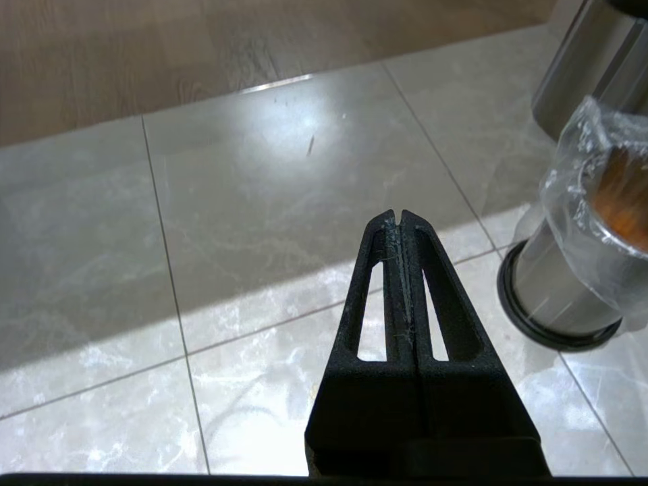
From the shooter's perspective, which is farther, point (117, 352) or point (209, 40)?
point (209, 40)

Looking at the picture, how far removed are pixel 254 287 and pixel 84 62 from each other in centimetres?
83.5

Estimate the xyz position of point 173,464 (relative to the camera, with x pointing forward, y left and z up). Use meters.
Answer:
(0.679, 0.226, -0.335)

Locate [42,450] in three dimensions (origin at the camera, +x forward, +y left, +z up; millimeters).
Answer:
(703, 429, -319)

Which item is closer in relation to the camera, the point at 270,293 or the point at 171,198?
the point at 270,293

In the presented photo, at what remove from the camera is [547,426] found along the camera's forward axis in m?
0.678

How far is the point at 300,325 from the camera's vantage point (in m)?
0.788

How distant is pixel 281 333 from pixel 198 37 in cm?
91.2

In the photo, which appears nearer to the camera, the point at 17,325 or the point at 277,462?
the point at 277,462

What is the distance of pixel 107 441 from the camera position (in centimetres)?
70.2

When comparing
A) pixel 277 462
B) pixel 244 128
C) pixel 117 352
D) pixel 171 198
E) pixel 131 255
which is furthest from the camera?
pixel 244 128

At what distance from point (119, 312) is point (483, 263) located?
26.84 inches

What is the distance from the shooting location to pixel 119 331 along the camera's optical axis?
79.5 cm

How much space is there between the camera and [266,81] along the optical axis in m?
1.148

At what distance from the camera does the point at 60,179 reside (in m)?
0.988

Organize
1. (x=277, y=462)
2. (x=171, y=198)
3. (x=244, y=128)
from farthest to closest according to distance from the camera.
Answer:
(x=244, y=128)
(x=171, y=198)
(x=277, y=462)

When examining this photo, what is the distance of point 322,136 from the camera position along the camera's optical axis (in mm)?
1036

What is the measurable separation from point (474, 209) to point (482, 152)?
169mm

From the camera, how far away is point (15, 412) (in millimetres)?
736

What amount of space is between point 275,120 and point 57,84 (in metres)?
0.569

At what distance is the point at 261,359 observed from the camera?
757 mm

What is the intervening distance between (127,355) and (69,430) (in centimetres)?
13.4

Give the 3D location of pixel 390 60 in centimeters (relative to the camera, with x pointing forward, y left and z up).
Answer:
(118.0, -18.0, 49.2)
